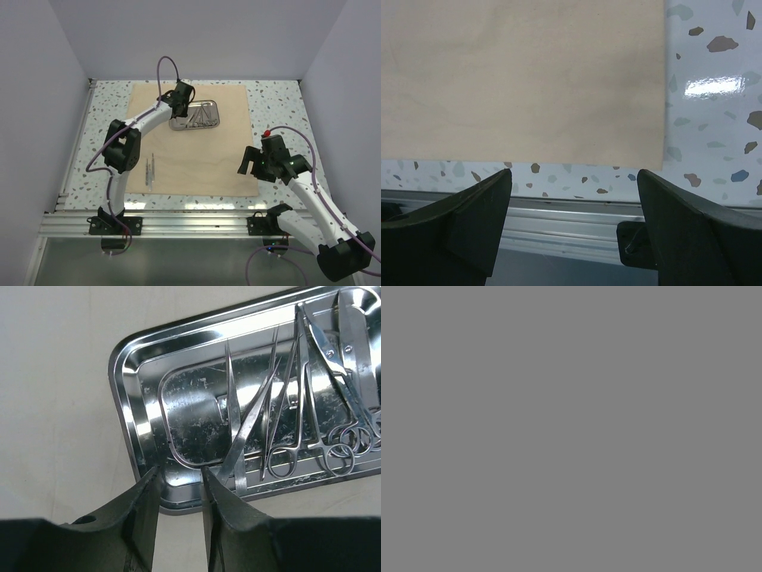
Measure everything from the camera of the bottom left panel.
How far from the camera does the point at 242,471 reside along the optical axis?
210 mm

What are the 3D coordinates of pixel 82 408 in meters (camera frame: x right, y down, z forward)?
(-0.104, -0.022, 0.216)

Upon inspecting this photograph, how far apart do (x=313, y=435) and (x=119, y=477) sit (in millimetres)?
182

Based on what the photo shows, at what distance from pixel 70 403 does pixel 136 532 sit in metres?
0.182

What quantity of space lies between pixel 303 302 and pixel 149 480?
0.625ft

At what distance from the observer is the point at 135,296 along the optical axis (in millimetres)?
204

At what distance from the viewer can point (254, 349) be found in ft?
0.656

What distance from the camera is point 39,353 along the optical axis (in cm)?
21.4

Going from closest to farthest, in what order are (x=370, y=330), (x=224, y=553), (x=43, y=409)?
(x=224, y=553), (x=370, y=330), (x=43, y=409)

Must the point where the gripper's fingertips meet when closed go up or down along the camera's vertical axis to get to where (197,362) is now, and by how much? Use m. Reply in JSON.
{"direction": "up", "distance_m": 0.085}

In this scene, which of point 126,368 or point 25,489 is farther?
point 25,489

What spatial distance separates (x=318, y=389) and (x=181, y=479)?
144mm

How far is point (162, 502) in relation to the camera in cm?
21.9

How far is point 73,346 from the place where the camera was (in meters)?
0.211

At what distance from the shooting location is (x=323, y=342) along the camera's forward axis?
193 millimetres

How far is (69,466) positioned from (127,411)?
8.1 cm

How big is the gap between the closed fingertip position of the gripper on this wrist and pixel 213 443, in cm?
6.8

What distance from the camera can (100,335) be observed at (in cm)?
20.9

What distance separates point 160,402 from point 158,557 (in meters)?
0.151

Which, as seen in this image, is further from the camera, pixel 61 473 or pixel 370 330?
pixel 61 473

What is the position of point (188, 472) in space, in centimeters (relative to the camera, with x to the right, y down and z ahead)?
(-0.5, 3.9, 21.5)

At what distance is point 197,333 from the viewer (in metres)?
0.201

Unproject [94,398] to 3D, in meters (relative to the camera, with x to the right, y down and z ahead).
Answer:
(-0.093, -0.030, 0.215)

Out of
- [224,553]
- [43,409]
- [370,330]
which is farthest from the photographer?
[43,409]

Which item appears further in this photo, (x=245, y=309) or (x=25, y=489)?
(x=25, y=489)

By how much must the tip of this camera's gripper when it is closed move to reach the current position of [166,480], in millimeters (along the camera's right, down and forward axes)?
(-19, 22, 69)

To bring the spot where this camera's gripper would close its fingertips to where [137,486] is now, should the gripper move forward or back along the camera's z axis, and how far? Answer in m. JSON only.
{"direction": "back", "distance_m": 0.043}
